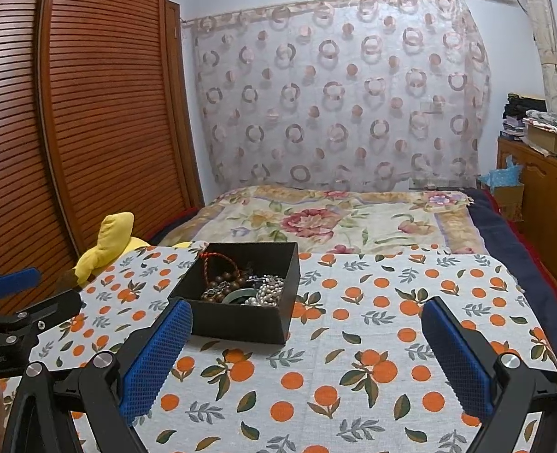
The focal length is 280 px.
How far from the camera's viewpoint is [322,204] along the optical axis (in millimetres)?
1388

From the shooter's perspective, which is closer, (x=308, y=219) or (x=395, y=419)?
(x=395, y=419)

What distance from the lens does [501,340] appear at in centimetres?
21.6

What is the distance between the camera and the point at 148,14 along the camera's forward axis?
0.963m

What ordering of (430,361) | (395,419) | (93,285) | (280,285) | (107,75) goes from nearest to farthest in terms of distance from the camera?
(395,419), (430,361), (280,285), (93,285), (107,75)

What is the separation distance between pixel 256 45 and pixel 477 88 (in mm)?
1713

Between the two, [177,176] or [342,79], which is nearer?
[177,176]

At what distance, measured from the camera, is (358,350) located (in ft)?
0.857

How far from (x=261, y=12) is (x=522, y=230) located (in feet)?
8.079

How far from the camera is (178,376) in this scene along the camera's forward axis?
25.6cm

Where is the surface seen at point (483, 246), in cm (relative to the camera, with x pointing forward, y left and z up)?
(80.9, -72.0, -7.6)

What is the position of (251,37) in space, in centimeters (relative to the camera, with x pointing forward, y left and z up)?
(186.1, 24.9, 146.8)

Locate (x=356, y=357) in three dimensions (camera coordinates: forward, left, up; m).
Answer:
(0.254, -0.075, -0.132)

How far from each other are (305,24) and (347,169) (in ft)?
3.914

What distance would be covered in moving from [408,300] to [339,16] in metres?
2.111

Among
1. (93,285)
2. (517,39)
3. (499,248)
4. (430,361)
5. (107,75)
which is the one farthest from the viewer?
(517,39)

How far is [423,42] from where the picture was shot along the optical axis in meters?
1.524

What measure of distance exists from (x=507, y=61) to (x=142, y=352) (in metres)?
2.499

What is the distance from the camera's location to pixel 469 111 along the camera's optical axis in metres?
1.600

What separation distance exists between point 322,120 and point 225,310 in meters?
1.979

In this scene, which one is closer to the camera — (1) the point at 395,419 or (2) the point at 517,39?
(1) the point at 395,419

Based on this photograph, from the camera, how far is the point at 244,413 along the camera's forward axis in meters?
0.213

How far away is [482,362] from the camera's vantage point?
0.193ft
